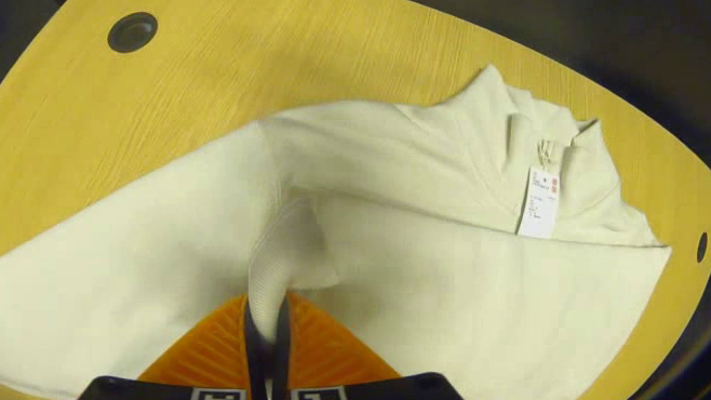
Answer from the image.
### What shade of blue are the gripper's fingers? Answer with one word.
Orange

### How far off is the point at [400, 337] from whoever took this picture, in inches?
approximately 8.7 inches

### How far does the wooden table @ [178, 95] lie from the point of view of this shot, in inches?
approximately 9.7 inches

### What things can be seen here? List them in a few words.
garment, tag, table, orange gripper fingers

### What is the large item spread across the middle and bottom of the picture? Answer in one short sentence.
It is a cream-coloured garment.

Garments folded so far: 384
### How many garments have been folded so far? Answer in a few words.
384 garments

